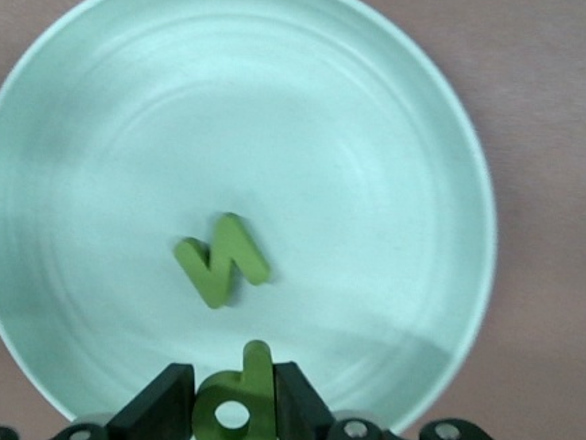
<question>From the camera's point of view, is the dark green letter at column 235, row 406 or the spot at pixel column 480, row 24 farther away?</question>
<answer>The spot at pixel column 480, row 24</answer>
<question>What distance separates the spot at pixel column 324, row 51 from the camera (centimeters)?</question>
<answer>19cm</answer>
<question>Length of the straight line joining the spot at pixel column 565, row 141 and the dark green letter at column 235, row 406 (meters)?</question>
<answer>0.16m</answer>
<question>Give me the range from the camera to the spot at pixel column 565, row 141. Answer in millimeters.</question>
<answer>202mm</answer>
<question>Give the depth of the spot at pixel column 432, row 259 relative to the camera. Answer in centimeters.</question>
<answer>20cm</answer>
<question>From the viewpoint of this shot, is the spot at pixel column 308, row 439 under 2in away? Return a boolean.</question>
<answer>False</answer>
